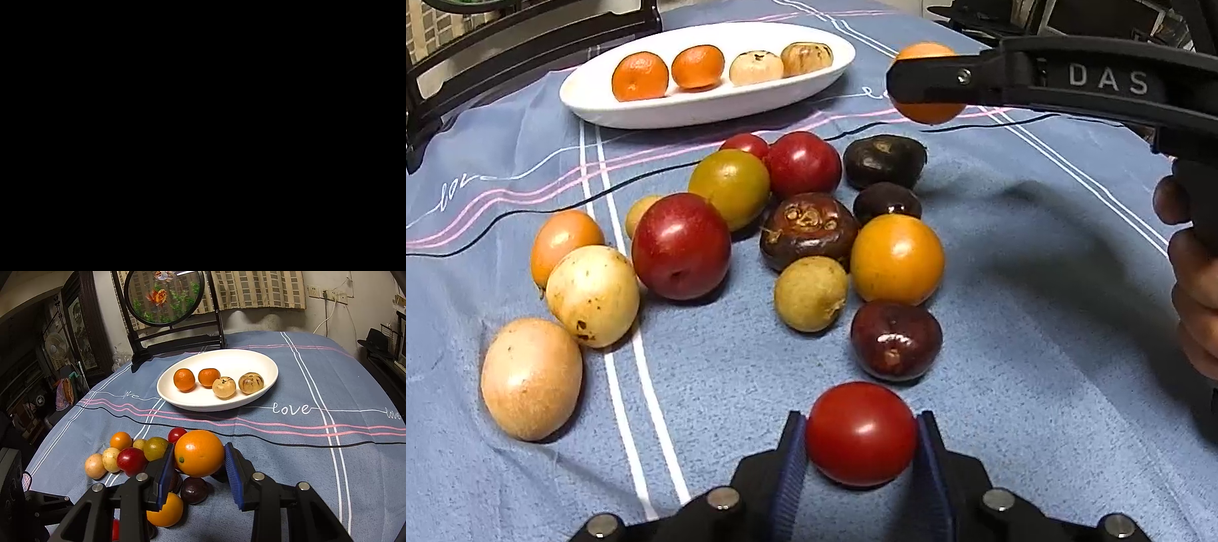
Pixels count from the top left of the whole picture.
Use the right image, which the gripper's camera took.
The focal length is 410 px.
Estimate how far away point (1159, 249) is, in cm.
22.1
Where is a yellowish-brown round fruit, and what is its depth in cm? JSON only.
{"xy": [811, 293], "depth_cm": 14.4}
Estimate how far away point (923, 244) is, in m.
0.15
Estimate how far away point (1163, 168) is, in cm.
32.5
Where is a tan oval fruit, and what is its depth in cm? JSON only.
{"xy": [532, 379], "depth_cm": 10.1}
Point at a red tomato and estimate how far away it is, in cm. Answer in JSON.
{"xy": [861, 433], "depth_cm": 10.7}
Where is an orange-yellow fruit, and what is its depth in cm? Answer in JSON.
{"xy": [897, 260], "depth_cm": 14.6}
